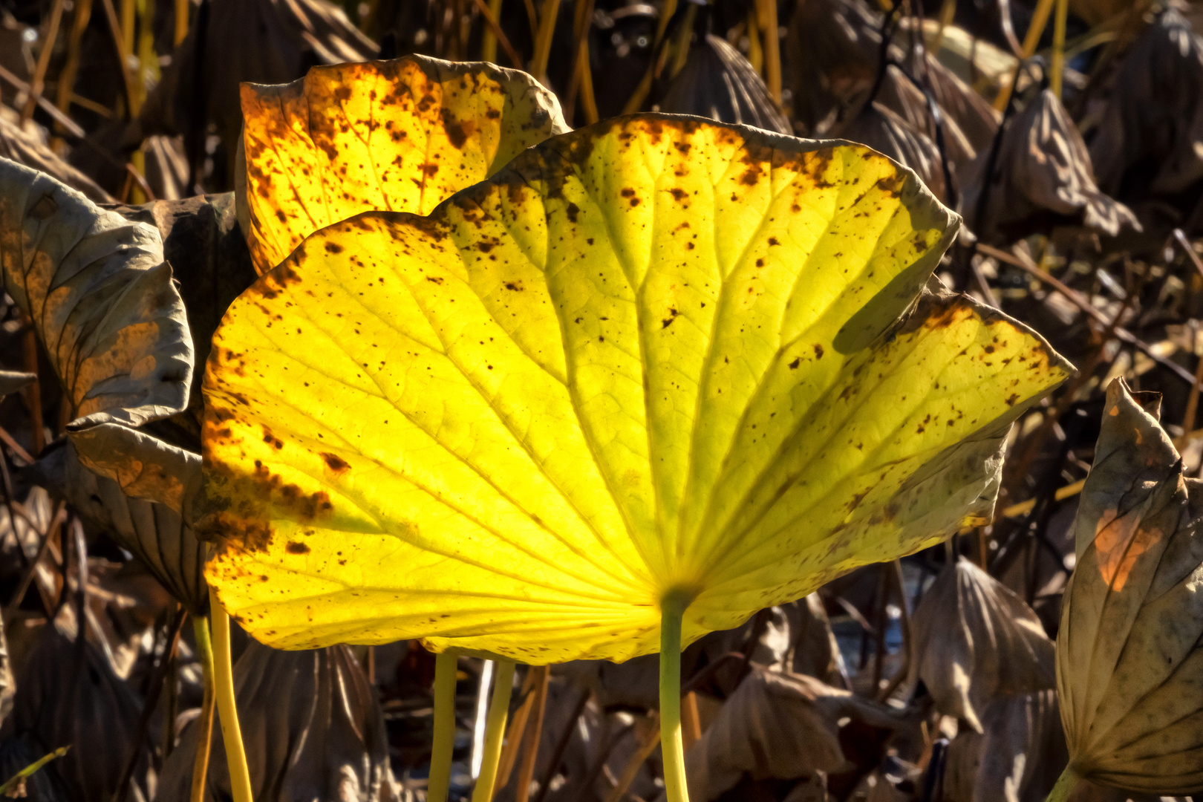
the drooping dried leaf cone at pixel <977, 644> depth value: 126.3 cm.
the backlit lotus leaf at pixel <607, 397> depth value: 82.7 cm.
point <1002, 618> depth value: 127.6 cm.
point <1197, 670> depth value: 89.3 cm.
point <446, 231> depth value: 77.4 cm.
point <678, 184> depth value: 77.7 cm.
